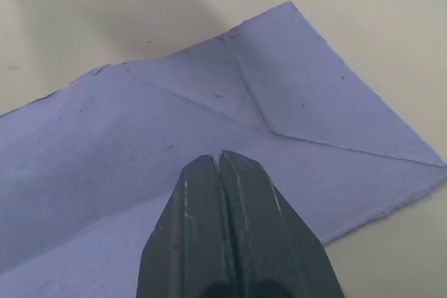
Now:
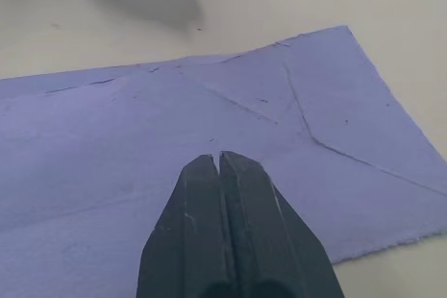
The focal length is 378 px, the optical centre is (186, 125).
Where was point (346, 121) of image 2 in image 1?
[305, 102]
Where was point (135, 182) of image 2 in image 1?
[100, 206]
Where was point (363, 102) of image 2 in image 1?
[321, 78]
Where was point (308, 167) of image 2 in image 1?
[270, 158]
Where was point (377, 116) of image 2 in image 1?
[337, 90]
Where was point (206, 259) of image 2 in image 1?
on the gripper
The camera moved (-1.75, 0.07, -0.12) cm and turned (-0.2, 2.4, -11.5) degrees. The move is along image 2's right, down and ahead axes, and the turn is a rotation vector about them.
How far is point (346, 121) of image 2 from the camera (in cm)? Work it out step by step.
Match in image 1: (305, 102)
Lens distortion: small
With the camera's turn undone = (305, 102) rotated by (0.2, -2.4, 11.5) degrees = (290, 123)
Disparity in x = 290 − 346 = -56 px
Pixels from centre = 290 − 186 = 104 px
Depth = (focal length × move right − pixels from centre × move ahead) ÷ disparity = (378 × (-1.75) − 104 × (-0.12)) ÷ (-56) = (-661.5 − (-12.48)) ÷ (-56) = -649.02 ÷ (-56) = 11.6 cm
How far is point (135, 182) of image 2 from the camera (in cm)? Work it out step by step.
Match in image 1: (100, 206)
Lens distortion: small
With the camera's turn undone = (100, 206) rotated by (0.2, -2.4, 11.5) degrees = (69, 185)
Disparity in x = 69 − 135 = -66 px
Pixels from centre = 69 − 186 = -117 px
Depth = (focal length × move right − pixels from centre × move ahead) ÷ disparity = (378 × (-1.75) − (-117) × (-0.12)) ÷ (-66) = (-661.5 − 14.04) ÷ (-66) = -675.54 ÷ (-66) = 10.2 cm
